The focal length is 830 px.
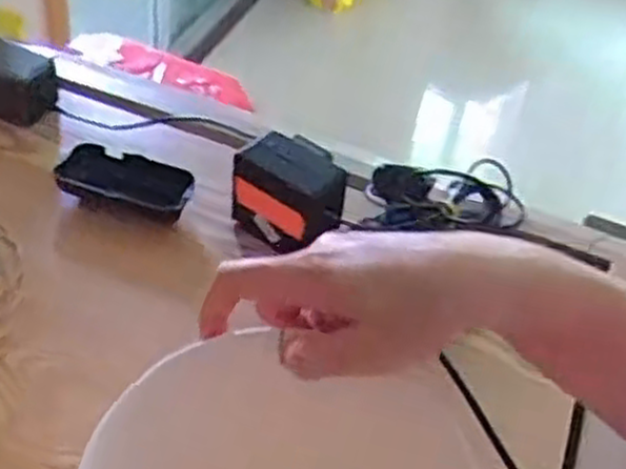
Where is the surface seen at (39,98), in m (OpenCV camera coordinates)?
(-0.241, -0.120, 0.710)

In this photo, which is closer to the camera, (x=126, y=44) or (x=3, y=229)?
(x=3, y=229)

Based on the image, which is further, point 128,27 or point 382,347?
point 128,27

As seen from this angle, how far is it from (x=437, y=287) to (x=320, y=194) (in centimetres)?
24.0

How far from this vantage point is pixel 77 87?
77.1 cm

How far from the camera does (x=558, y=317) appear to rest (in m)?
0.379

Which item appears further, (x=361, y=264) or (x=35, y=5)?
(x=35, y=5)

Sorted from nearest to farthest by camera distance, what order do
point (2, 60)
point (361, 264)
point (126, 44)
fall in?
point (361, 264)
point (2, 60)
point (126, 44)

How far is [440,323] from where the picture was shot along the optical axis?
0.365 metres

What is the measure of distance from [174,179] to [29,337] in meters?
0.170

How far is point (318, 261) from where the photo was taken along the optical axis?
365 millimetres

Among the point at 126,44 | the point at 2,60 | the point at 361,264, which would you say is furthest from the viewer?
the point at 126,44

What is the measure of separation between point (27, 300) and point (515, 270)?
353 mm

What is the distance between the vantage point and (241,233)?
64.9 centimetres

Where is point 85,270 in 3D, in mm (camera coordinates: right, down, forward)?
(-165, 26, 591)

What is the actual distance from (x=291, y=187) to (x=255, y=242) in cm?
7.3

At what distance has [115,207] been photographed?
632mm

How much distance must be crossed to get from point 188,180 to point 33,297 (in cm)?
15.4

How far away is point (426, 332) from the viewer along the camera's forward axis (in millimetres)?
365

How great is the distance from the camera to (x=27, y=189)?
65.4 cm

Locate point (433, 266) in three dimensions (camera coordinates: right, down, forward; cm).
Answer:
(5.1, 1.3, 35.9)

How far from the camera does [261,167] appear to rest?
0.597 meters

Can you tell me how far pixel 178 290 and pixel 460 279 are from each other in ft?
0.930
